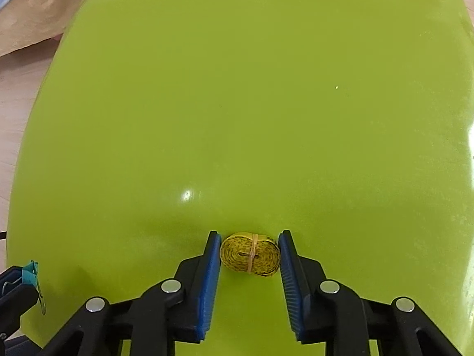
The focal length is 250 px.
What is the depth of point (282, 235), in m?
0.120
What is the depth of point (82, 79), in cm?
17.0
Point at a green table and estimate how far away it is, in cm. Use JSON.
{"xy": [248, 75], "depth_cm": 15.3}
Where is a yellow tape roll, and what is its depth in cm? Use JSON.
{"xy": [250, 254], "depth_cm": 11.6}
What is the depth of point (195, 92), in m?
0.154
